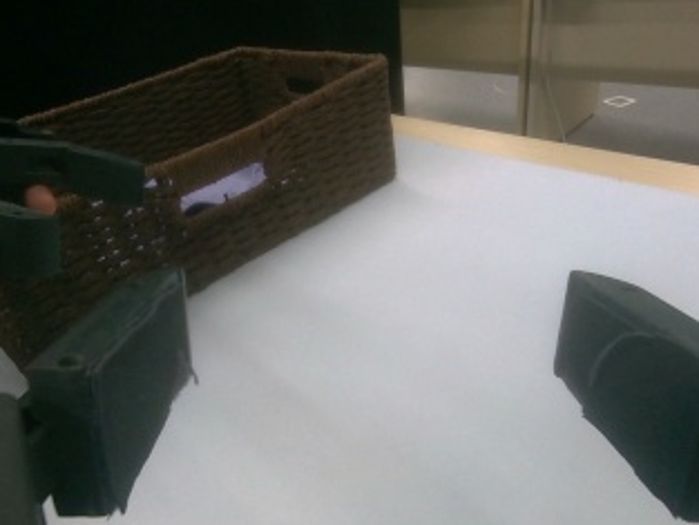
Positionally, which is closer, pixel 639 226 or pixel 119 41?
pixel 639 226

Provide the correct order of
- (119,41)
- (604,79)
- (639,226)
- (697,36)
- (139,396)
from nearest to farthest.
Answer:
(139,396) < (639,226) < (119,41) < (697,36) < (604,79)

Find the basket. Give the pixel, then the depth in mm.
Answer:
[302, 117], 402 mm

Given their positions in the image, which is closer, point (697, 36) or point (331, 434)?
point (331, 434)

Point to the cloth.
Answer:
[219,193]

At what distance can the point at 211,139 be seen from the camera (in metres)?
0.624

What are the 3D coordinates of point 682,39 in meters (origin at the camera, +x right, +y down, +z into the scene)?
(0.914, -0.615, 1.368)

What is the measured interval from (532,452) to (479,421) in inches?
1.19

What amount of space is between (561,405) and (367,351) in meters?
0.116

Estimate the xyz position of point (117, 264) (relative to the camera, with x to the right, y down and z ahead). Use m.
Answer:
(-0.168, 0.002, 0.343)

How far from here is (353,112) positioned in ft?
1.438

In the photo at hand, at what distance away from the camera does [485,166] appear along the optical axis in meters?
0.503

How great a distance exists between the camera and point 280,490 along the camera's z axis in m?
0.247

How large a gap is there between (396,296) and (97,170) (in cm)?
21.3

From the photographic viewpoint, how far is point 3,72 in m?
0.919

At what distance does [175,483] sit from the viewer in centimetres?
25.9

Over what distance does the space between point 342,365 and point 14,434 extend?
27.0 cm

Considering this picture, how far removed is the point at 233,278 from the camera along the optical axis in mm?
406

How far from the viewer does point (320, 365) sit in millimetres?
314
